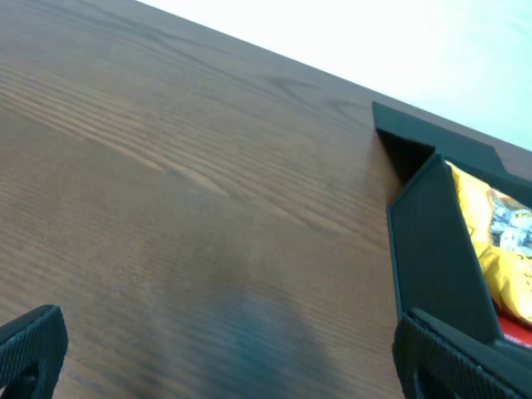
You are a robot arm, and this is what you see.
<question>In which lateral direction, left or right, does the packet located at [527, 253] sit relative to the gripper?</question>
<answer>right</answer>
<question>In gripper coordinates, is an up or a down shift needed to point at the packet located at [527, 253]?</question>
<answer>Down.</answer>
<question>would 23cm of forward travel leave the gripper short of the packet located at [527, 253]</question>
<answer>No.</answer>
